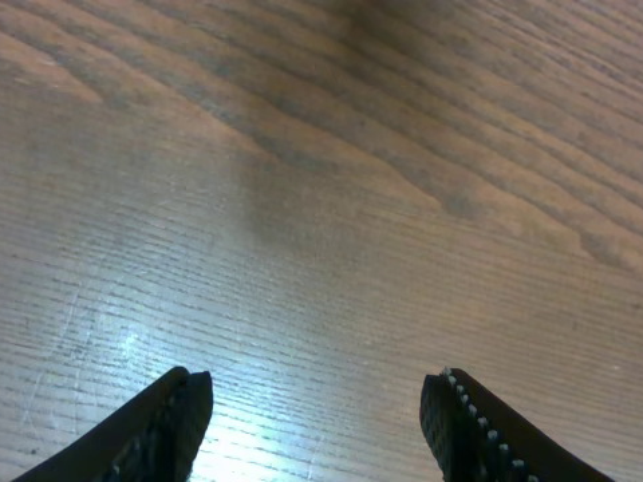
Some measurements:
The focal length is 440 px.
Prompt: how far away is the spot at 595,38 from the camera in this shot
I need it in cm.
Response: 21.6 centimetres

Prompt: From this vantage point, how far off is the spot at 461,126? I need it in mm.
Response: 210 millimetres

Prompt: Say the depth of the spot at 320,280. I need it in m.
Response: 0.209 metres

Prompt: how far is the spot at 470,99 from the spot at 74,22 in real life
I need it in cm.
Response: 17.9 centimetres

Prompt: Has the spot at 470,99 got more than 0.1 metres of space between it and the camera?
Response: yep

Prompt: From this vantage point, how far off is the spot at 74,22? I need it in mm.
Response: 179 millimetres

